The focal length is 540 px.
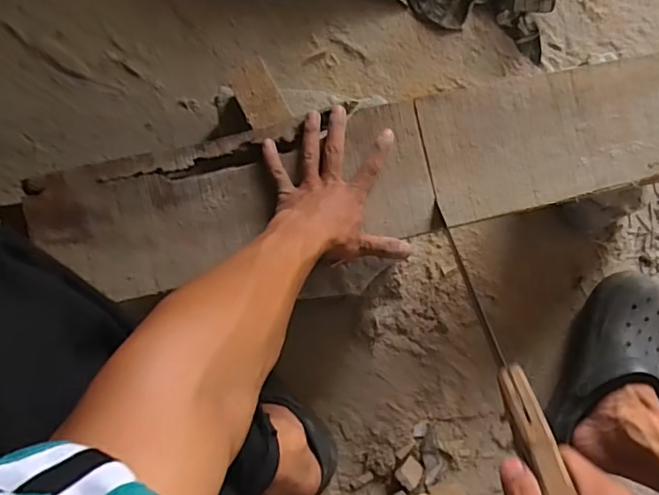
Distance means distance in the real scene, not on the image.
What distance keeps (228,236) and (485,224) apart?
33.2cm

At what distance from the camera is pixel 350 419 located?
2.225 ft

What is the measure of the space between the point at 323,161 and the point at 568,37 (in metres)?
0.43

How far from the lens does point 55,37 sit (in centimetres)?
75.7

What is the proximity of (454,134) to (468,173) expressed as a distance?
0.146 ft

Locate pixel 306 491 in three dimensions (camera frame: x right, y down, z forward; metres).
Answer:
(-0.022, 0.259, 0.577)

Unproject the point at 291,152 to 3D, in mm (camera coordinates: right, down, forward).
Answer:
(-36, -101, 593)

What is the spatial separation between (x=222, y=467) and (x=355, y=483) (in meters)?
0.47

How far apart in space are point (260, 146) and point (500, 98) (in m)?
0.26

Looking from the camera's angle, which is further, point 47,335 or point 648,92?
point 648,92

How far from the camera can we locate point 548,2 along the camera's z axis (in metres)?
0.71

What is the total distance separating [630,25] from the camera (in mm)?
727

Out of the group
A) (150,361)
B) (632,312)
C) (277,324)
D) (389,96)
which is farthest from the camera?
(389,96)

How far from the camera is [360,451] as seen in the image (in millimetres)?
668

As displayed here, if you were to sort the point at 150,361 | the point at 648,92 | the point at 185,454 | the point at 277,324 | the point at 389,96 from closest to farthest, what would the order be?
the point at 185,454, the point at 150,361, the point at 277,324, the point at 648,92, the point at 389,96

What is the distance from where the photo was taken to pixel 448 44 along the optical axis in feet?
2.41

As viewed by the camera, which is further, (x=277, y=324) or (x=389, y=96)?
(x=389, y=96)

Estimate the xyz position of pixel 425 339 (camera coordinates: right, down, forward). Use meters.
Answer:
(0.128, 0.120, 0.691)

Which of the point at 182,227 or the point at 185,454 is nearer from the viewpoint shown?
the point at 185,454

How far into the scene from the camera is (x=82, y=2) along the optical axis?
75.8 cm

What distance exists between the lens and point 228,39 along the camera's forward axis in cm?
74.7

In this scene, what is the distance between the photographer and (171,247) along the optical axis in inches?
23.44

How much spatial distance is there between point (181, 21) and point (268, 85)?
211 millimetres
